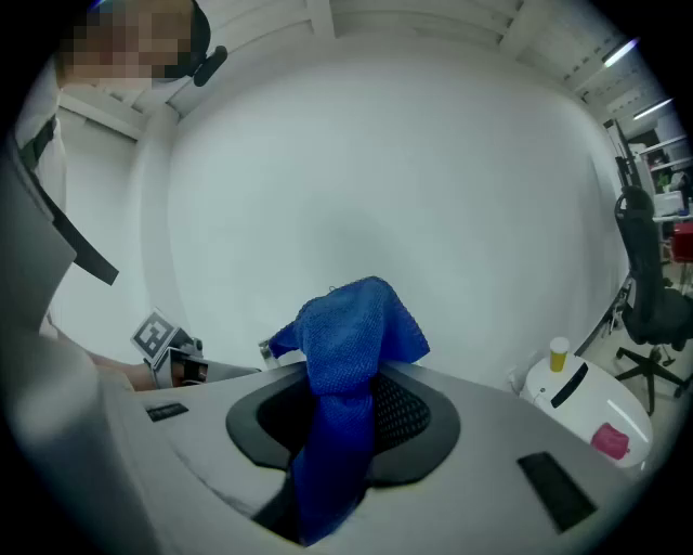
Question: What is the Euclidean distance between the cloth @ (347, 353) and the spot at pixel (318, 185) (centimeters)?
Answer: Approx. 73cm.

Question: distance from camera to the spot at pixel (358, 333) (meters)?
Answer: Approx. 0.09m.

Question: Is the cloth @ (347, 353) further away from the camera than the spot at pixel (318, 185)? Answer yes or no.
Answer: No.

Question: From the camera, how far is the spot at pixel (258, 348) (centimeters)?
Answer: Approx. 70cm.

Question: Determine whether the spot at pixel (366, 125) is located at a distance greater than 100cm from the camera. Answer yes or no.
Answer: No.

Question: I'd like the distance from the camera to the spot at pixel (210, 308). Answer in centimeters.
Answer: Approx. 73cm.

